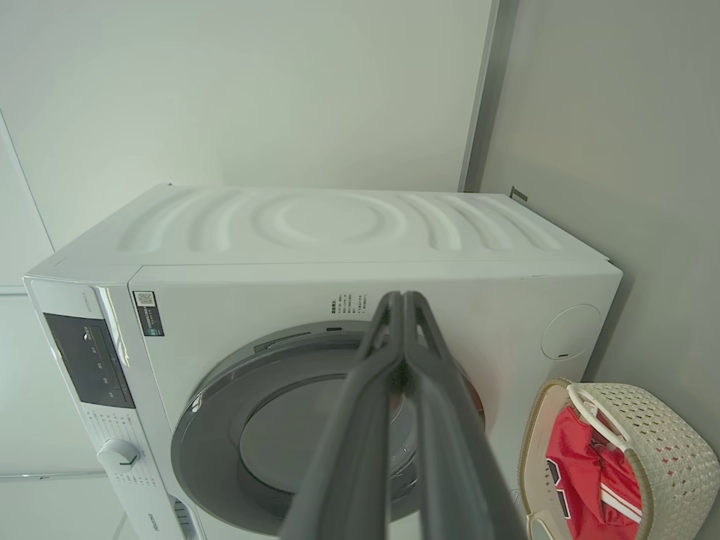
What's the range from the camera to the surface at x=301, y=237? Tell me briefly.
The surface at x=301, y=237 is at a depth of 57.7 cm.
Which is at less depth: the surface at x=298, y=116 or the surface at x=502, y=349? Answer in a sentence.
Between the surface at x=298, y=116 and the surface at x=502, y=349, the one closer to the camera is the surface at x=502, y=349.
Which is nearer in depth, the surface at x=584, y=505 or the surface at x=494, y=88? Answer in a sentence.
For the surface at x=584, y=505 versus the surface at x=494, y=88, closer to the camera is the surface at x=584, y=505.
